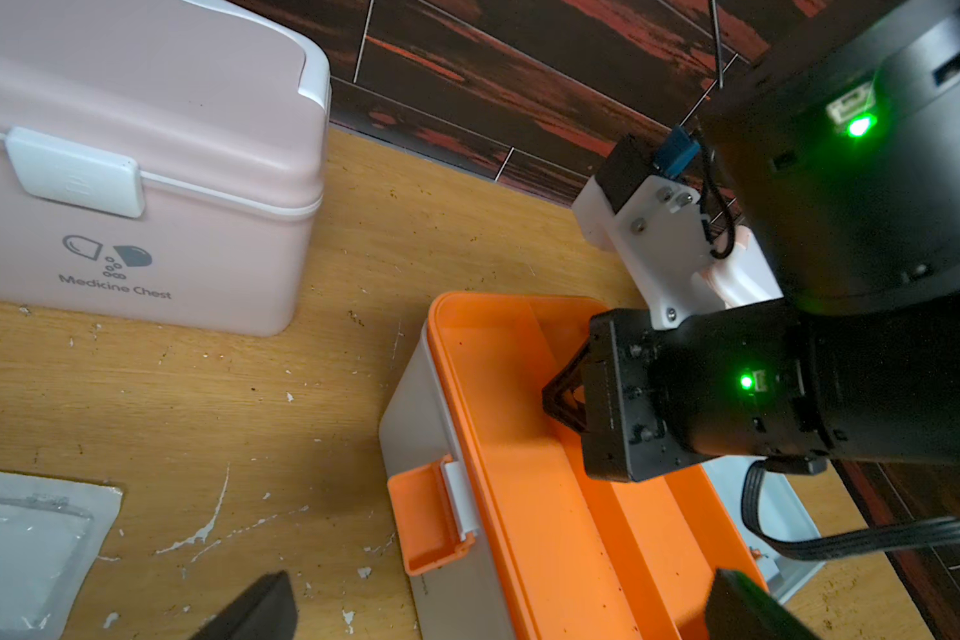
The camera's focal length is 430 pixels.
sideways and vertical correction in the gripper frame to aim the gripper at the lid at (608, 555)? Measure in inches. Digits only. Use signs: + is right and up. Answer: (2.6, -4.9)
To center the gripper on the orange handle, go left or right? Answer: left
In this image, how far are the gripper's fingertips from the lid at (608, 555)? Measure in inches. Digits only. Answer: 7.0
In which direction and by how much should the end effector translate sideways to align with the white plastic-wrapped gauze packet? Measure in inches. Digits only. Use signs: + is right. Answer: -9.6
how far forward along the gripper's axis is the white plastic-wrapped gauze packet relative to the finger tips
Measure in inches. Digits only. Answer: 3.9
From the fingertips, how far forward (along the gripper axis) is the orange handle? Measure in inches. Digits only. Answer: 3.3
